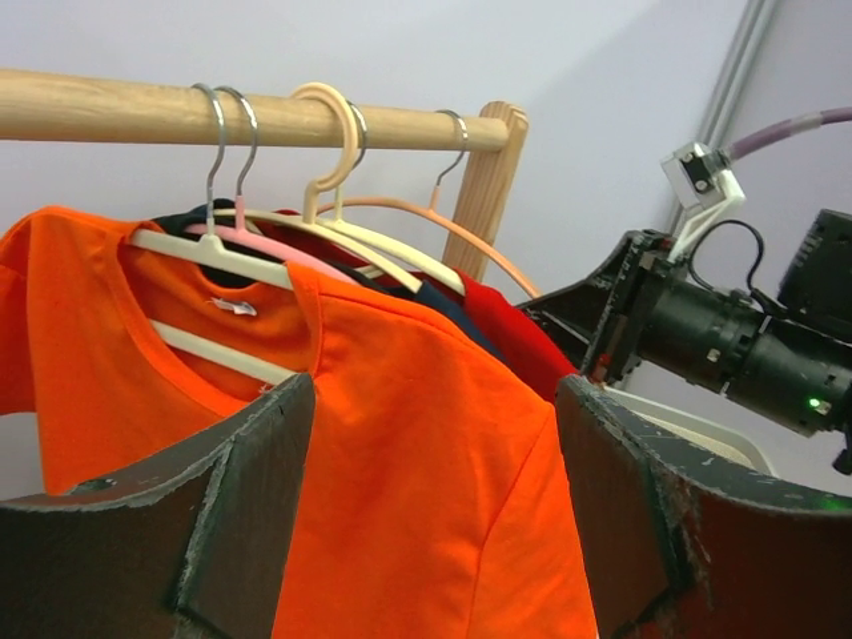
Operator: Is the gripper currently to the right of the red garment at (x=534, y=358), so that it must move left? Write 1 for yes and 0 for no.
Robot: 0
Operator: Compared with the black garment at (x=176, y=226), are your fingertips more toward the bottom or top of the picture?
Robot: bottom
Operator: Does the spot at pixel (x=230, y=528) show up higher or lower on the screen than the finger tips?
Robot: lower
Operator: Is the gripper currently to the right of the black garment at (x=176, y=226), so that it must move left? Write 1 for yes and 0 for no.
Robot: 1
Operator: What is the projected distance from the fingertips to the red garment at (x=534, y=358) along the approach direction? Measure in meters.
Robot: approx. 0.107 meters
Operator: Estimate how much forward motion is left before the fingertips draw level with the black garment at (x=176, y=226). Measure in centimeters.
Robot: approx. 16.2 centimeters
